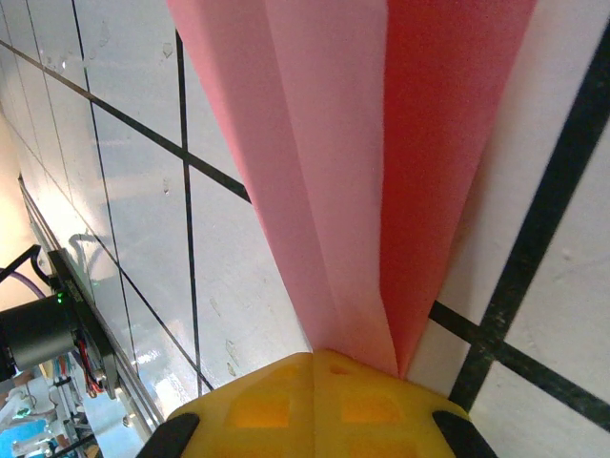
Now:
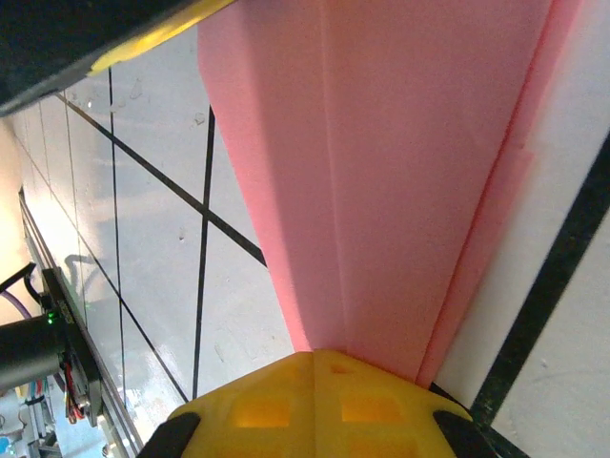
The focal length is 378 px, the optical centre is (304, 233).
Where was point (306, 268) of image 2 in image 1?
[289, 193]
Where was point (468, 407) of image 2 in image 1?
[477, 323]
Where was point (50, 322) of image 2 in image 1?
[59, 301]
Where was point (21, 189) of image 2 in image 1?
[20, 175]
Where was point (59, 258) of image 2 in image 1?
[63, 239]
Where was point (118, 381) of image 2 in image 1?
[131, 354]
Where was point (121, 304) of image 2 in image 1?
[121, 274]
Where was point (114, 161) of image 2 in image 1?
[95, 125]
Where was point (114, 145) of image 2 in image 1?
[93, 105]
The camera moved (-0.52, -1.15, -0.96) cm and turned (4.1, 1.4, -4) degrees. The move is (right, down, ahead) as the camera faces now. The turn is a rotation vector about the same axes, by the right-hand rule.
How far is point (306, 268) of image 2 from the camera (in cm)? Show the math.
Match in image 1: (289, 193)
Lens distortion: small
Corrected for the turn = (289, 193) rotated by (-4.1, -1.4, 4) degrees = (282, 219)
Shift in y = 219 - 268 = -49 px
Pixels from centre = 219 - 233 = -14 px
Depth = (focal length · move down - pixels from centre · move ahead) / shift = (378 · (-1.15) - (-14) · (-0.96)) / (-49) = (-434.7 - 13.44) / (-49) = -448.14 / (-49) = 9.1 cm
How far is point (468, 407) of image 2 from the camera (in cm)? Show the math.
Match in image 1: (477, 323)
Lens distortion: small
Corrected for the turn = (477, 323) rotated by (-4.1, -1.4, 4) degrees = (462, 363)
Shift in y = 363 - 407 = -44 px
Pixels from centre = 363 - 233 = 130 px
Depth = (focal length · move down - pixels from centre · move ahead) / shift = (378 · (-1.15) - 130 · (-0.96)) / (-44) = (-434.7 - (-124.8)) / (-44) = -309.9 / (-44) = 7.0 cm
